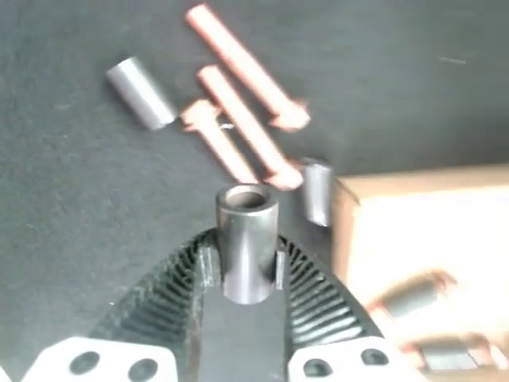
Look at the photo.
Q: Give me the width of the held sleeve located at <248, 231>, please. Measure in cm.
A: 1.9 cm
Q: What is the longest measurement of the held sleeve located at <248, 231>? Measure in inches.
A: 1.6 in
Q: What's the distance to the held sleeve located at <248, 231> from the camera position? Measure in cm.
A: 10.9 cm
